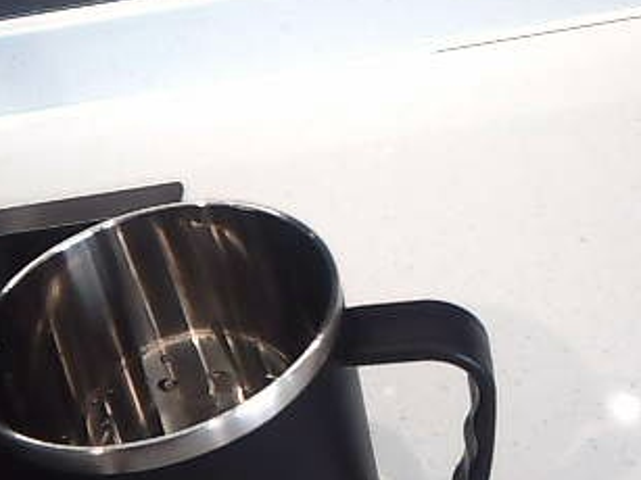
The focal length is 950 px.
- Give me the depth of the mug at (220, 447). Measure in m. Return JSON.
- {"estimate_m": 0.183}
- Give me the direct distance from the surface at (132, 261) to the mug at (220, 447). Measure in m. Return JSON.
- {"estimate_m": 0.077}
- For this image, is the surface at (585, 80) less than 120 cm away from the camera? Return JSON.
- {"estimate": true}
